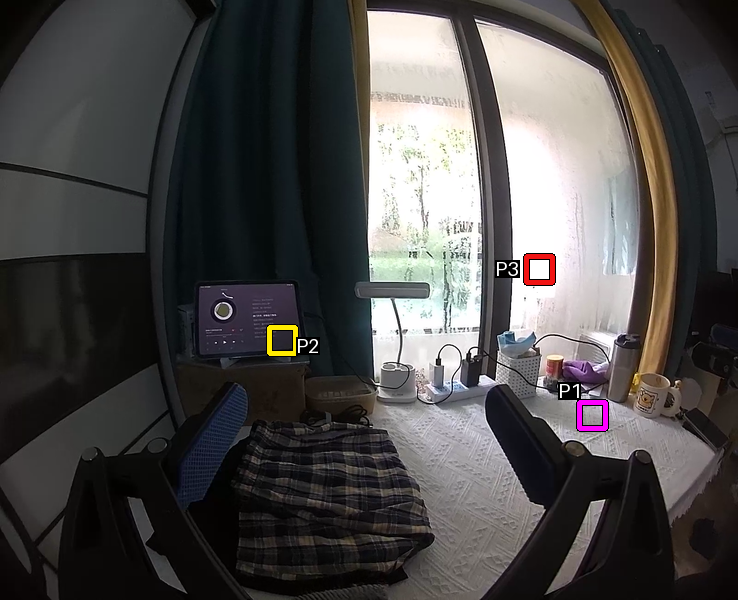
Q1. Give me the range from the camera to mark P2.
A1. Seen from the camera, mark P2 lies at a depth of 0.582 m.

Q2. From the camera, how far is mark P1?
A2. Mark P1 appears at a camera distance of 0.465 m.

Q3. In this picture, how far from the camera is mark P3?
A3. The distance between the lens and mark P3 is 0.718 m.

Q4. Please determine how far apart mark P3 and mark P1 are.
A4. In the real scene, mark P3 and mark P1 are separated by 0.440 m, point to point.

